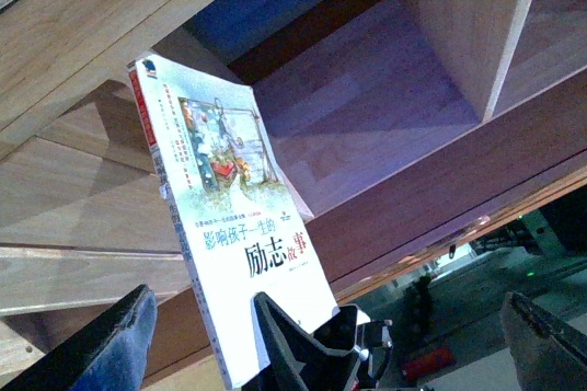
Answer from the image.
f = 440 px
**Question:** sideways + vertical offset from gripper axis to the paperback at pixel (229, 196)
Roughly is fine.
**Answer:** 0.05 m left / 0.07 m down.

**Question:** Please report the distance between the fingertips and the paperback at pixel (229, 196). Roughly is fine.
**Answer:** 0.20 m.

